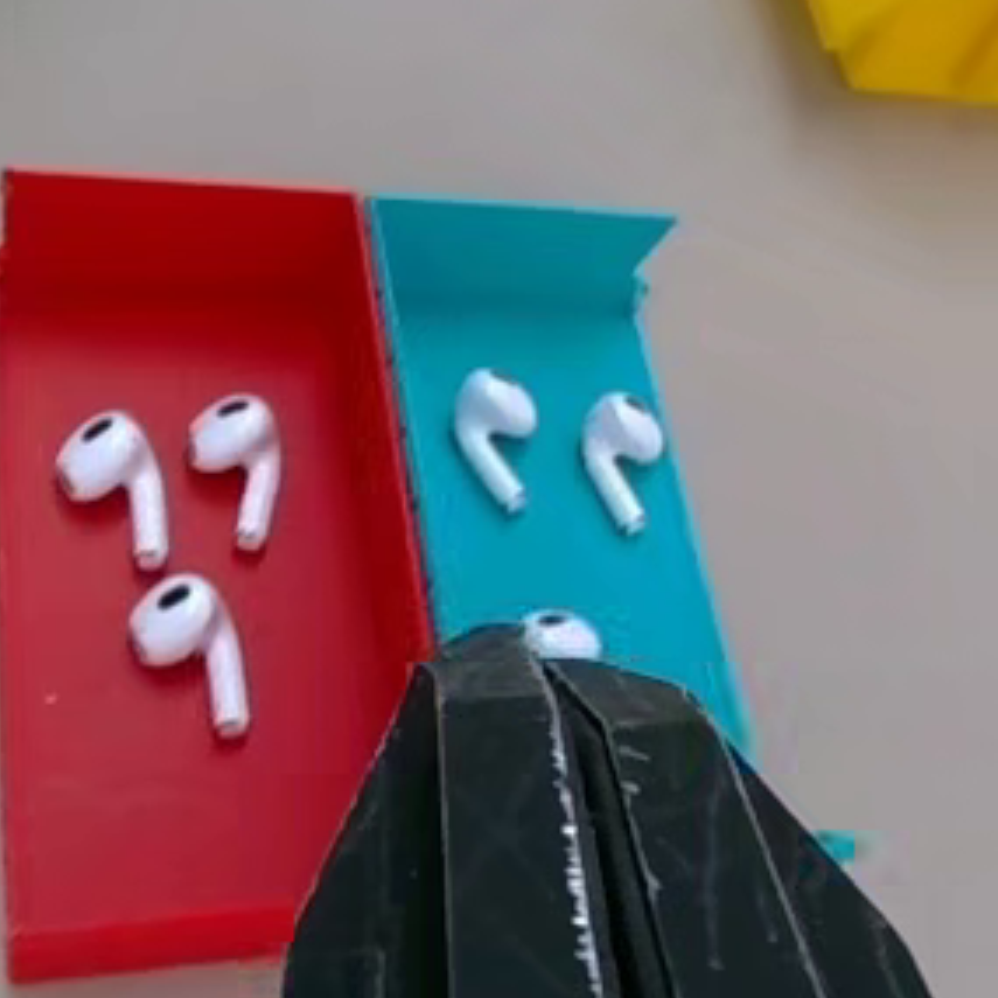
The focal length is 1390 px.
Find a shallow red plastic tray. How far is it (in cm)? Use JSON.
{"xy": [162, 842], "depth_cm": 24.5}
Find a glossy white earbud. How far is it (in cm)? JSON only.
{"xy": [176, 621], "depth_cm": 25.5}
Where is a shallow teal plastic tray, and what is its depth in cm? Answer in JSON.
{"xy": [513, 288], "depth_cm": 31.7}
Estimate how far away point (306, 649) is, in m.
0.269
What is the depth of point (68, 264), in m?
0.284
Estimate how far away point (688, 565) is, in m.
0.302
